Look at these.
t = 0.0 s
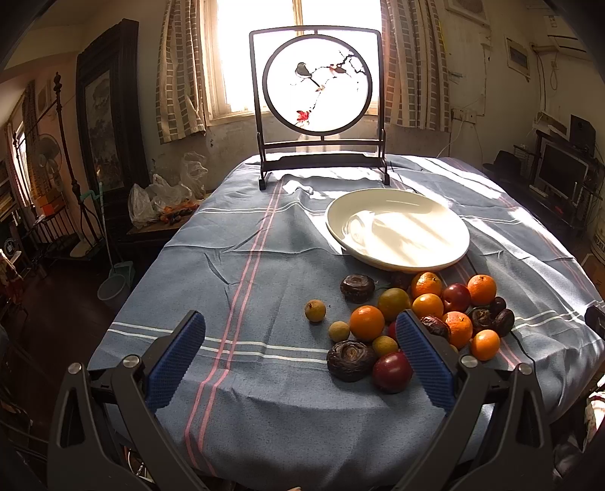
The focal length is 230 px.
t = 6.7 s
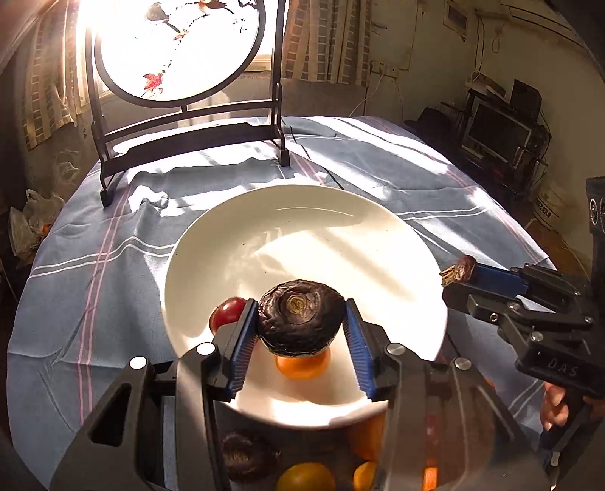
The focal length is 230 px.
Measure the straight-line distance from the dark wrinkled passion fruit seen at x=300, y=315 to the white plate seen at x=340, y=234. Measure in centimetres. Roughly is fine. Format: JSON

{"value_cm": 17}

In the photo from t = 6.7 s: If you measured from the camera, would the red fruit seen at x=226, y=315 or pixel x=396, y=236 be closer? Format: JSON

{"value": "red fruit seen at x=226, y=315"}

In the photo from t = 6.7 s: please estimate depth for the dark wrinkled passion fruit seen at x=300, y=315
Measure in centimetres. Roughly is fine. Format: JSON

{"value_cm": 11}

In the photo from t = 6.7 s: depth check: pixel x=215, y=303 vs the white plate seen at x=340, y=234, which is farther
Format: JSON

{"value": "white plate seen at x=340, y=234"}

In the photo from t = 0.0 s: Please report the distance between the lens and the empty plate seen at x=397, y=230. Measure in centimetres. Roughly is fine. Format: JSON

{"value_cm": 39}

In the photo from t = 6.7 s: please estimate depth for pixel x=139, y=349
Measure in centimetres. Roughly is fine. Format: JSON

{"value_cm": 15}

